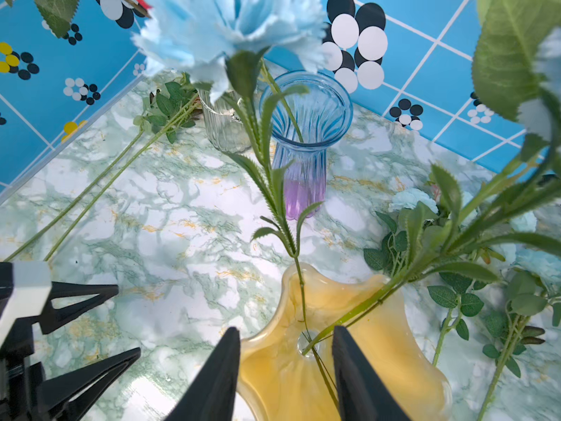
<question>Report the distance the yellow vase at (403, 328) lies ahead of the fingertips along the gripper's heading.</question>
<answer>2.4 inches</answer>
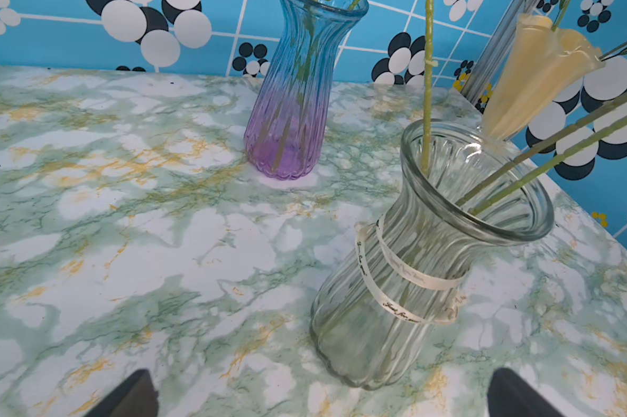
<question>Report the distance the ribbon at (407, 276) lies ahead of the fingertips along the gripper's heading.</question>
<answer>5.0 inches</answer>
